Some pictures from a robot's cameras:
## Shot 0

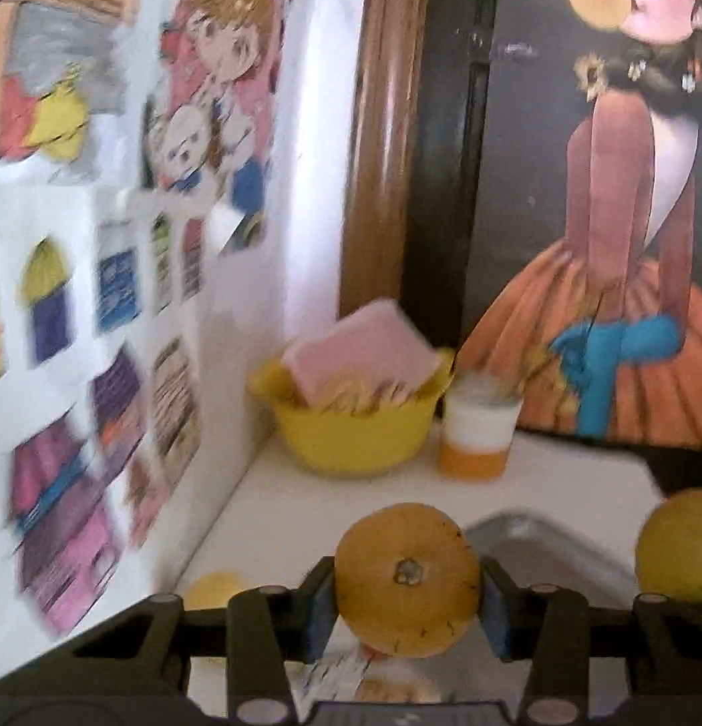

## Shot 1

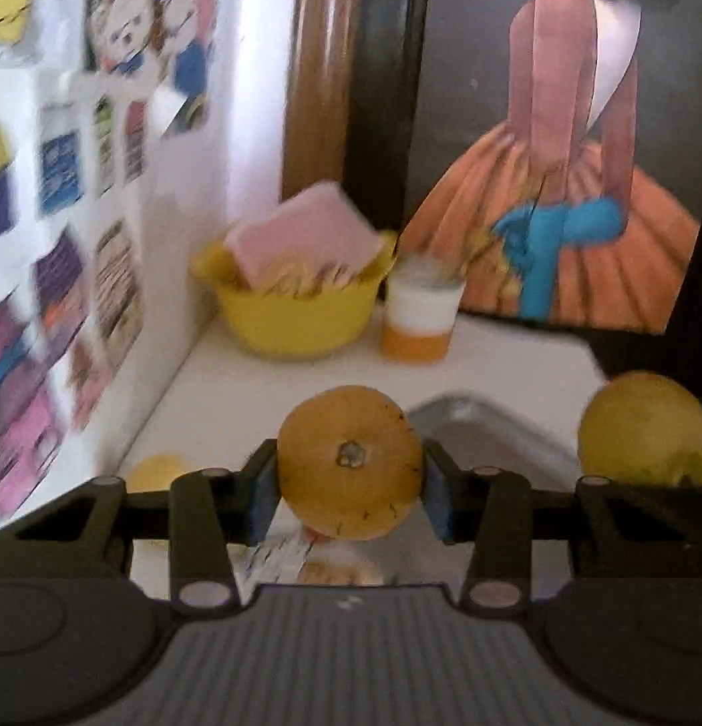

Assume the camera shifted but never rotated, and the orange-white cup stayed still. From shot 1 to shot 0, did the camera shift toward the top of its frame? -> yes
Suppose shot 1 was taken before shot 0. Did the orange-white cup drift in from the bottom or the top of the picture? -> the top
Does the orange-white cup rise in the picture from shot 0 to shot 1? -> yes
